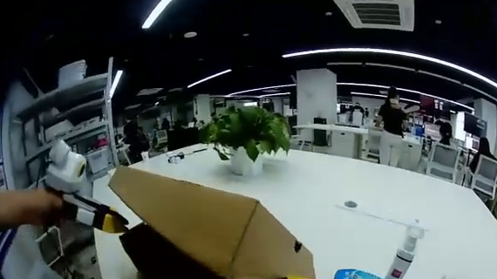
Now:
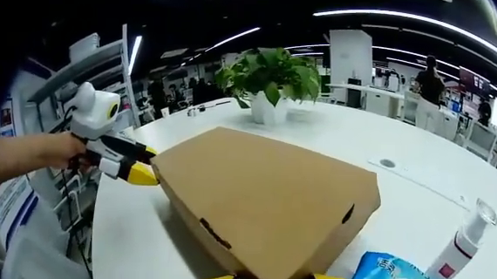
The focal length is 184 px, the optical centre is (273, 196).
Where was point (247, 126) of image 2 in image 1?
[227, 180]
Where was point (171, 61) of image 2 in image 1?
[146, 99]
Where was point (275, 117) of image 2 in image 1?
[253, 170]
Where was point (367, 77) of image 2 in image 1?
[332, 114]
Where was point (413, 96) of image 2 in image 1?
[376, 129]
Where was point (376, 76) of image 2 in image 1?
[340, 112]
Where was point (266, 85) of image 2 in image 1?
[246, 141]
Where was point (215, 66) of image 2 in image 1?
[187, 107]
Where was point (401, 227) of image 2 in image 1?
[363, 252]
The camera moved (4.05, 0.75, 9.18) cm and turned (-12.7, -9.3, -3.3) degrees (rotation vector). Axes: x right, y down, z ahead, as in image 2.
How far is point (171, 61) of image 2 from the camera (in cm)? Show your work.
In image 1: (146, 99)
Lens distortion: too large to triangulate
Estimated depth: about 427.9 cm
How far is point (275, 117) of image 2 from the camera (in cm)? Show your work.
In image 1: (253, 170)
Lens distortion: too large to triangulate
Estimated depth: about 62.3 cm
